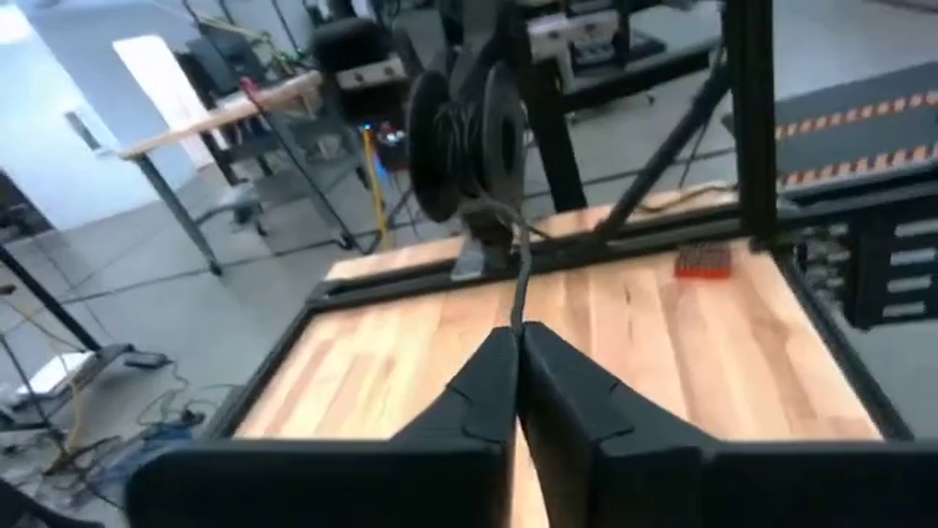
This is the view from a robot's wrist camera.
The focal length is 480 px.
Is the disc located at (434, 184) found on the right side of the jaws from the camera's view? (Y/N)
N
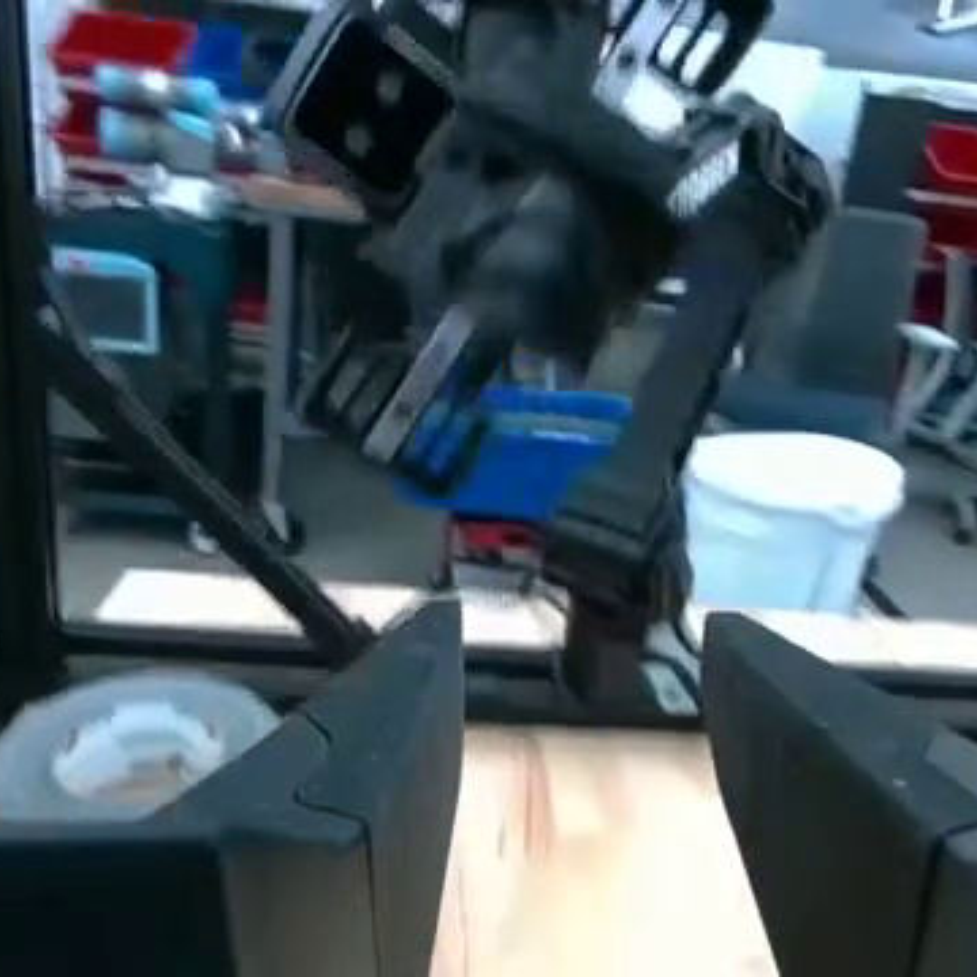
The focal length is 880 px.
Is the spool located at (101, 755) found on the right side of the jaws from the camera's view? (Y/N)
N
